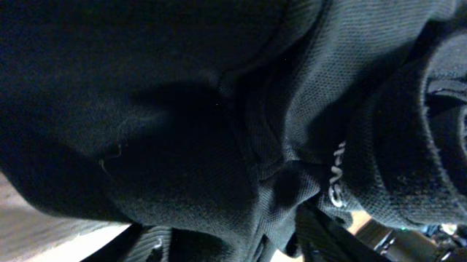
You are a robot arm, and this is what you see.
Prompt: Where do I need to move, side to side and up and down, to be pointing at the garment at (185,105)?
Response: Left: 0.013 meters, up: 0.049 meters

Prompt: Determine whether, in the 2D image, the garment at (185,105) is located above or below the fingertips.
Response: Above

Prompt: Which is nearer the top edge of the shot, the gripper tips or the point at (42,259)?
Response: The gripper tips

